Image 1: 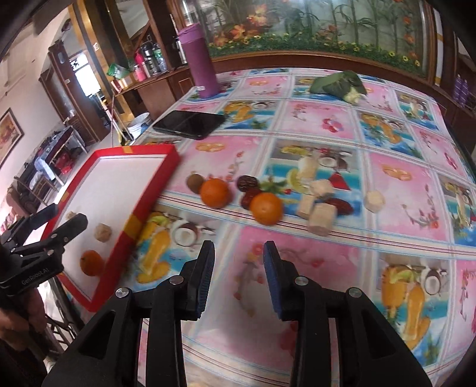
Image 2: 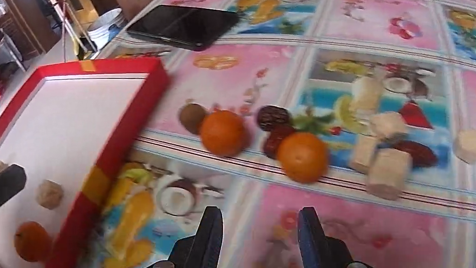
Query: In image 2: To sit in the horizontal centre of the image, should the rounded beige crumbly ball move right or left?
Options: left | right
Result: right
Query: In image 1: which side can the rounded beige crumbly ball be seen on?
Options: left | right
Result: left
